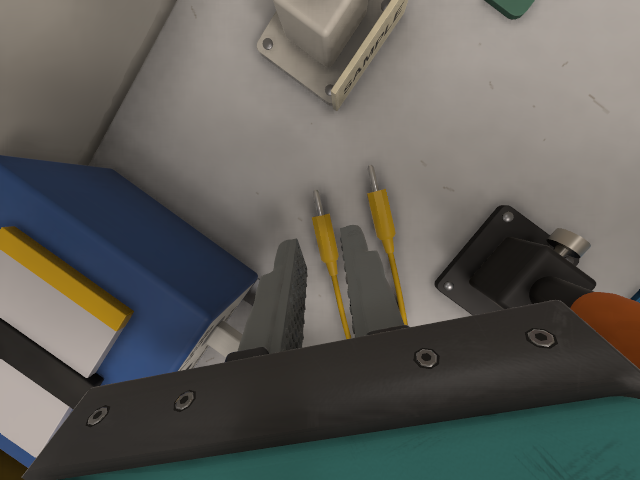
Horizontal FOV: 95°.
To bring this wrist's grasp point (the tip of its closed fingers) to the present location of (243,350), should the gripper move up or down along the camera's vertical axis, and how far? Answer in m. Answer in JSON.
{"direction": "down", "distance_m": 0.027}

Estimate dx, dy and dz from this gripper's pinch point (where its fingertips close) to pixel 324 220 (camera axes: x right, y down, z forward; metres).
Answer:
(0.001, -0.016, 0.020)

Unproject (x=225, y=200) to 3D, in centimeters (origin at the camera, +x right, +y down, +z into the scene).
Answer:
(-6.1, -2.5, 18.8)

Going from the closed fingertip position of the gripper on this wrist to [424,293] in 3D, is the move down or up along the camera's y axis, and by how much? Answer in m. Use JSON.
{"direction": "down", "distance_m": 0.029}

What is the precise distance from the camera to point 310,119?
0.577ft

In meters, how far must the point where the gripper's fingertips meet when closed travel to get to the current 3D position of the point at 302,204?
0.04

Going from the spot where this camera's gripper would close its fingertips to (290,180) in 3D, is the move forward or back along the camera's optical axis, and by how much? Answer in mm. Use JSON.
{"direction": "forward", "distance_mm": 30}

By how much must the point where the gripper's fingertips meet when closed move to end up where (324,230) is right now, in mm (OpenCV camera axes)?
(1, -10, 21)

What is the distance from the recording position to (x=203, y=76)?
6.99 inches

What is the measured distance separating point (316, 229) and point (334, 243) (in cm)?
1.4

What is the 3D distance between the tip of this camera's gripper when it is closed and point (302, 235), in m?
0.04

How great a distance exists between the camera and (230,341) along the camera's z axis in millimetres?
154

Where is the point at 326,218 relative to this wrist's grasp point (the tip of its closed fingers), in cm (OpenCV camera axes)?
(0.2, -1.8, 2.1)

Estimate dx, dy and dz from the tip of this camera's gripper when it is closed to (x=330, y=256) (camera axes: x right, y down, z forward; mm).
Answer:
(5, 5, 23)

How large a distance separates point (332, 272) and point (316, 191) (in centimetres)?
5.1

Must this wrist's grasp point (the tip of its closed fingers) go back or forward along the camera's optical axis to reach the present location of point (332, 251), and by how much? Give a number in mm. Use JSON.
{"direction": "forward", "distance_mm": 23}

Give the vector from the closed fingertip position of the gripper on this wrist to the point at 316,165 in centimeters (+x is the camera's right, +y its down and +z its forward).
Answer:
(-0.4, -5.1, 2.7)

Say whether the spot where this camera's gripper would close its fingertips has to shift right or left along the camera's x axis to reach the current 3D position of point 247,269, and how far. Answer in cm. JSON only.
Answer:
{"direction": "left", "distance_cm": 4.8}

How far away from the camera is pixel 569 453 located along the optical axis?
0.04 meters
